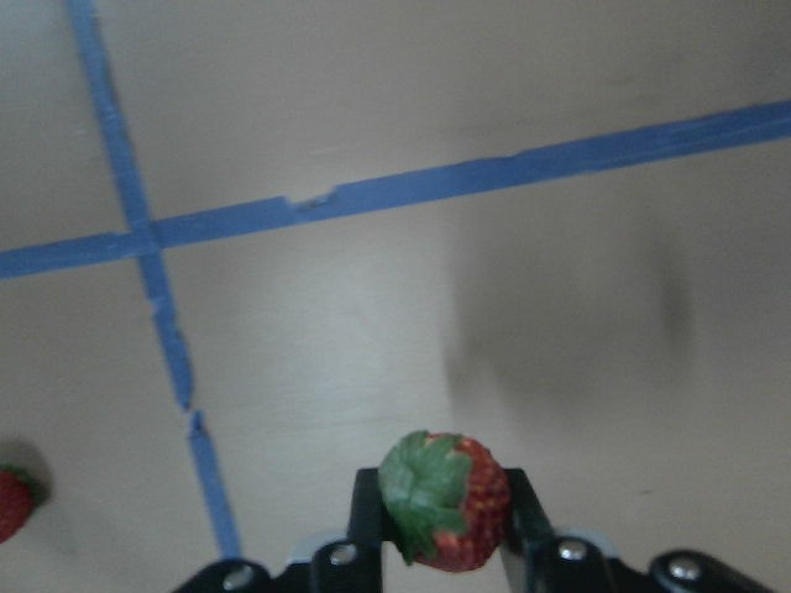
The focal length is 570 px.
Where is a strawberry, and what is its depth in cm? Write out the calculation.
Pixel: (446, 494)
Opposite edges: (383, 501), (509, 501)
Apparent size = 509 - 383 = 126 px
Real size ~ 3.1 cm
Depth = focal length * real size / apparent size = 570 * 3.1 / 126 = 14.0 cm
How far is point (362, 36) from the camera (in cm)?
17.1
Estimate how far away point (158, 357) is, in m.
0.206
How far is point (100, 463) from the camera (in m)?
0.221
